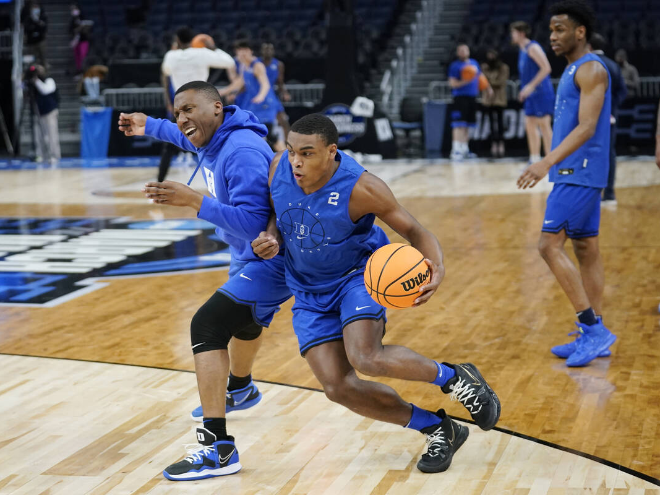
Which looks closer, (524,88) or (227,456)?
(227,456)

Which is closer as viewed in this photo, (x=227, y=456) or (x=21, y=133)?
(x=227, y=456)

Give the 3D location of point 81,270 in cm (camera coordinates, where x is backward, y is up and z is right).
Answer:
(-764, -19, -202)

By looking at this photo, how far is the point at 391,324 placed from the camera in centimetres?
588

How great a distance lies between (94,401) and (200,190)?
771 centimetres

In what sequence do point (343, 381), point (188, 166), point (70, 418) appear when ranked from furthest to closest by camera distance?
point (188, 166), point (70, 418), point (343, 381)

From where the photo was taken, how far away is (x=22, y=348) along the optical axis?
5424mm

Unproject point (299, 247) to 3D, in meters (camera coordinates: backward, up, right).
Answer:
(-3.58, 0.00, -0.12)

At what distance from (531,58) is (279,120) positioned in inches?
145

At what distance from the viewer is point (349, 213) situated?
3.52 m

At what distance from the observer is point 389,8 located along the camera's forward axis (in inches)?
844

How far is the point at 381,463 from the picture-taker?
11.8 ft

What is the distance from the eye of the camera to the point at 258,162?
12.1ft

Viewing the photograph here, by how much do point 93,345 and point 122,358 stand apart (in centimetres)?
38

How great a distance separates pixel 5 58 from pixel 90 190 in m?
10.0

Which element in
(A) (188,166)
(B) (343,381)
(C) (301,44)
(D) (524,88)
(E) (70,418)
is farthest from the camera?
(C) (301,44)

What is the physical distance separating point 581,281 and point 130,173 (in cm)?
1128

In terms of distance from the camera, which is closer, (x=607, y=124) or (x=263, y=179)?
(x=263, y=179)

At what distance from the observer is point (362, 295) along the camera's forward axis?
3530mm

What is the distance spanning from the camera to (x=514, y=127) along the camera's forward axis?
55.1 ft

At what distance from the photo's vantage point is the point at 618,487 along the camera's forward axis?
327cm

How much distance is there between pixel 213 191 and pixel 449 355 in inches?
72.2

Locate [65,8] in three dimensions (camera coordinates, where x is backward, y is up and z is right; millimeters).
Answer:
(-23328, 5921, -6572)
